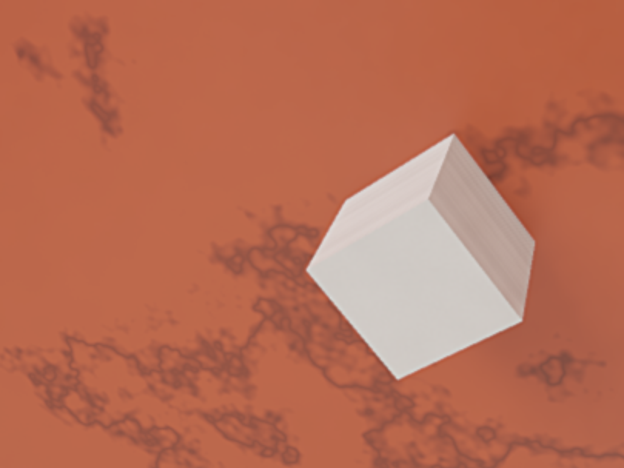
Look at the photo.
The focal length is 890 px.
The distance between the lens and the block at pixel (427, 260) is fifteen centimetres.
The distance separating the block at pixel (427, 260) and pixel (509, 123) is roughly three centimetres.
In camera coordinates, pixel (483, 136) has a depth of sixteen centimetres.
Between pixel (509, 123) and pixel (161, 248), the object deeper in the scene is pixel (161, 248).
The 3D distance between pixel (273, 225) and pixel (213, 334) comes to three centimetres.
